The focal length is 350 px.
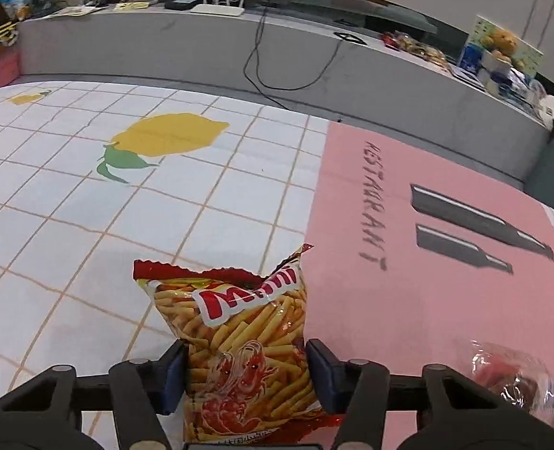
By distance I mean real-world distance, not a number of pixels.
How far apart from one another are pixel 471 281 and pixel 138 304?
22.7 cm

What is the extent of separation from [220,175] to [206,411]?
18.3 cm

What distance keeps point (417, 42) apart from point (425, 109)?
34.0 centimetres

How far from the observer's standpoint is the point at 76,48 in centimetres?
118.4

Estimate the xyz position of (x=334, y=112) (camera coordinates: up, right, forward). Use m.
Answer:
(0.436, 0.224, 1.305)

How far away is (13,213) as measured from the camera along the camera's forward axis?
0.200m

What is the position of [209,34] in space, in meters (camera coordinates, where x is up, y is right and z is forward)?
(0.709, -0.232, 1.153)

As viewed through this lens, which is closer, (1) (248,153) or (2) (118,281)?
(2) (118,281)

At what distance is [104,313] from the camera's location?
16.5 cm

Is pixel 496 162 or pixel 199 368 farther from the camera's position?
pixel 496 162

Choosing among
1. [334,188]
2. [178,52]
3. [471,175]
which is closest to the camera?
[334,188]

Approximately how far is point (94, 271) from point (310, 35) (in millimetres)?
1194

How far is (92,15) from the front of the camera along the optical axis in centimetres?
109.2

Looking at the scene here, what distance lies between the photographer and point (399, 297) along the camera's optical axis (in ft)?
0.687

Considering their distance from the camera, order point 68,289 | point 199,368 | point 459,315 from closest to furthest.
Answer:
point 199,368, point 68,289, point 459,315

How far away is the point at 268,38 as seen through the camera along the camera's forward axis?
114.8cm

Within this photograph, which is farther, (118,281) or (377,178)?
(377,178)

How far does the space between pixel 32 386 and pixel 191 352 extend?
2.46 inches

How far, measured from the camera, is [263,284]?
0.140 meters

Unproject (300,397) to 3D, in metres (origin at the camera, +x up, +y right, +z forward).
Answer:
(-0.064, 0.010, 0.121)

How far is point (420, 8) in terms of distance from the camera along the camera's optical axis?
1.170 meters

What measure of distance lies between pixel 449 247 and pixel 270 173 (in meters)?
0.152

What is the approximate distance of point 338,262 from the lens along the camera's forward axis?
0.221 meters
